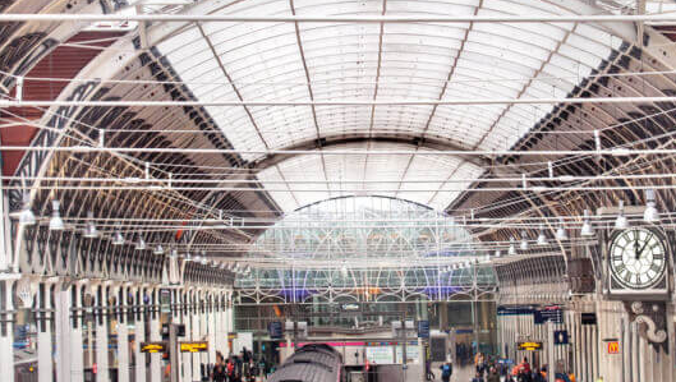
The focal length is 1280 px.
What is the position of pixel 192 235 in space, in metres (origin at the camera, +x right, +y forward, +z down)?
(-8.59, 76.51, 2.63)

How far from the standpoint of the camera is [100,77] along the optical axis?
32487 mm

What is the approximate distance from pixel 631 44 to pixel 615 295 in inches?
469

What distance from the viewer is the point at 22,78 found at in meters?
26.5

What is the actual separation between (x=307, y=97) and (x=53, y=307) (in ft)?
45.3

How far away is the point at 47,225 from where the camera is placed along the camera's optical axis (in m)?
40.2

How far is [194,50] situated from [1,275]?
27.0 ft

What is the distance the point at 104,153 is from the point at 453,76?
12347mm

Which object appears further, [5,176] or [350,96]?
[350,96]

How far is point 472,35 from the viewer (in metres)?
39.7

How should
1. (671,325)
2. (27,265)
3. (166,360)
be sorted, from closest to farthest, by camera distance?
1. (27,265)
2. (671,325)
3. (166,360)

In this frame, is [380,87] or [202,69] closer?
[202,69]

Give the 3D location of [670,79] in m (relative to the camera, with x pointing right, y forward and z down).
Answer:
(8.87, 33.78, -2.96)

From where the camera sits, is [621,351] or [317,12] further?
[621,351]

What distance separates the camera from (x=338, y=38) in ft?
134

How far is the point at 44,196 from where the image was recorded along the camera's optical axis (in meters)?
39.7

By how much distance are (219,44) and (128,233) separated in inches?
787

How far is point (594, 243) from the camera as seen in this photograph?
5627cm

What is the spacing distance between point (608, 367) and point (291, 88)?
19.2 meters

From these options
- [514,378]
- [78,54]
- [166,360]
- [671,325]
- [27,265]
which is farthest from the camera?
[166,360]

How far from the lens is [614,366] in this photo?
5385 centimetres

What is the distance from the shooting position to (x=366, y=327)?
66.3 metres

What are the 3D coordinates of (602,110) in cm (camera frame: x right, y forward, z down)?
(857, 4111, -260)
